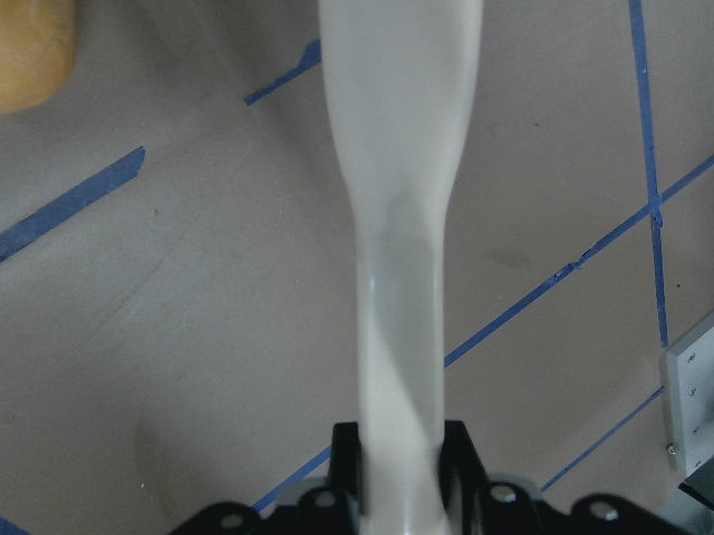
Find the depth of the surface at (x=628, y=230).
about 39.5 centimetres
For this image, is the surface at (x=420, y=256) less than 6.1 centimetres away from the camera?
no
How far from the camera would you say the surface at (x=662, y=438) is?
about 59.4 centimetres
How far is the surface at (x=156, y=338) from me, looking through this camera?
about 26.0 centimetres
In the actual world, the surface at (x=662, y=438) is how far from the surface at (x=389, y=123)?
about 62.6 centimetres
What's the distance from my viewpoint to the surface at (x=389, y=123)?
about 12.2 centimetres
